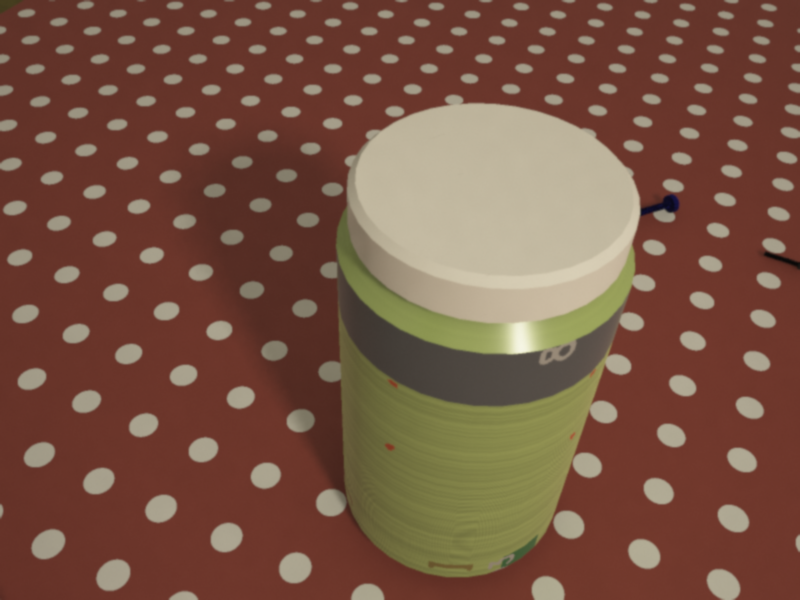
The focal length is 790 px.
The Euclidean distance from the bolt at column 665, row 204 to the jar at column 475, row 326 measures 26.1 centimeters.
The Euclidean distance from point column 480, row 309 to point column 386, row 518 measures 10.5 centimeters.
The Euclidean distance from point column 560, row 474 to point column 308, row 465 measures 10.2 centimeters.
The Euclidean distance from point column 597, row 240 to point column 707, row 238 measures 24.6 centimeters.
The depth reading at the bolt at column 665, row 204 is 40.7 centimeters.
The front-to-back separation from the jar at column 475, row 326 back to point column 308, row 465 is 11.9 centimeters.
